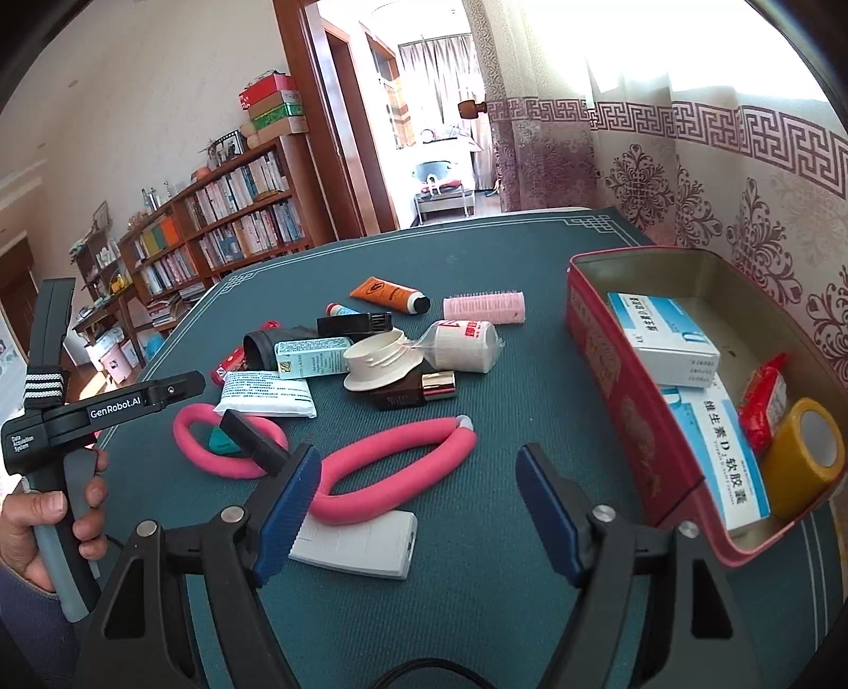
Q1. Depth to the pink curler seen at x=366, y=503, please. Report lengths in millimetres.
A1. 151 mm

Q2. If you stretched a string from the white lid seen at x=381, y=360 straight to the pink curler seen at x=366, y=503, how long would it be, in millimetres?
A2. 105 mm

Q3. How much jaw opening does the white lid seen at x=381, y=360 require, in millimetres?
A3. 49 mm

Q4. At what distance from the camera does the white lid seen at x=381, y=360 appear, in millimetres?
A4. 228 mm

